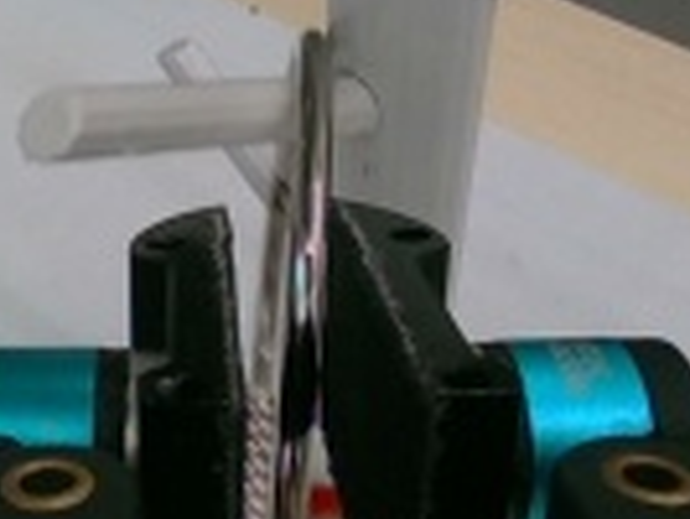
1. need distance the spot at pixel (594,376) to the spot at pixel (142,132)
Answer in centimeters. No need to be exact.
4 cm
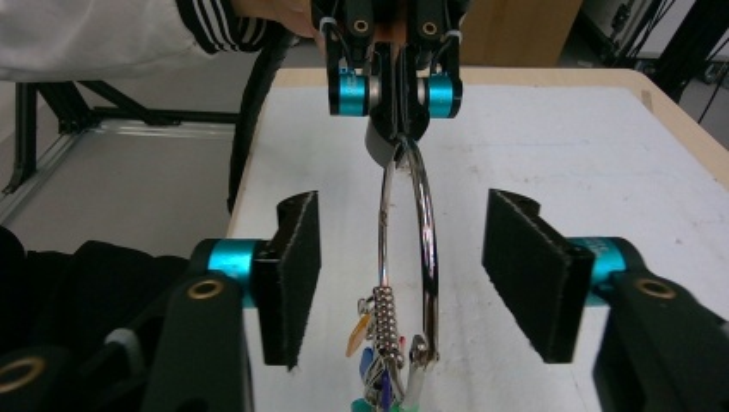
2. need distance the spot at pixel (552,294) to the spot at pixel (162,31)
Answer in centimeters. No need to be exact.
30 cm
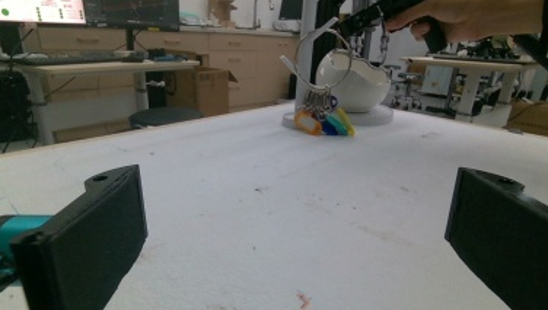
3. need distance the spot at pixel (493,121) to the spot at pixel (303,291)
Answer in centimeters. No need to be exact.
254 cm
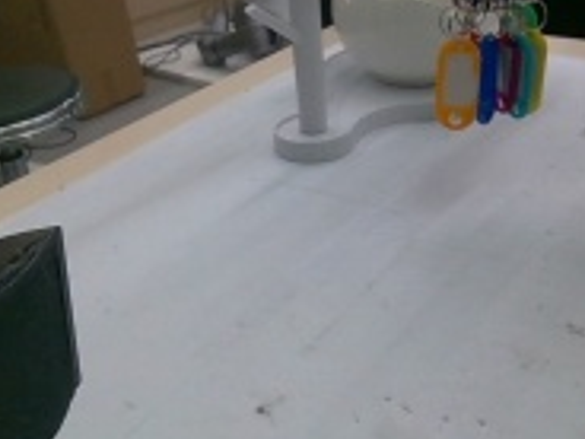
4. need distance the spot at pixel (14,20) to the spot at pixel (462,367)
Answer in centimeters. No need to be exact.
224 cm
